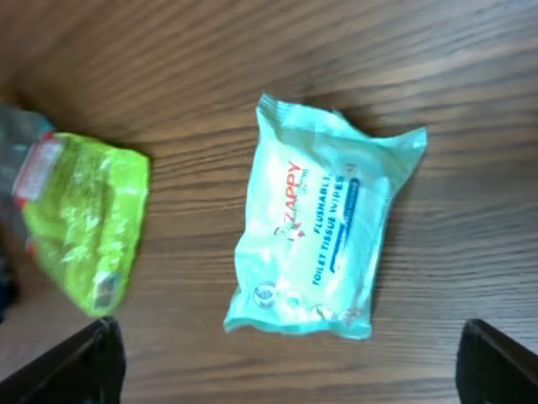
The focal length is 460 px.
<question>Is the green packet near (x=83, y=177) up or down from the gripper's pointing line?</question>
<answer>down</answer>
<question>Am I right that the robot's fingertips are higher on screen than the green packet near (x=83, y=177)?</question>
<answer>no</answer>
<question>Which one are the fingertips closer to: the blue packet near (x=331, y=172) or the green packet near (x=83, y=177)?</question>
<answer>the blue packet</answer>
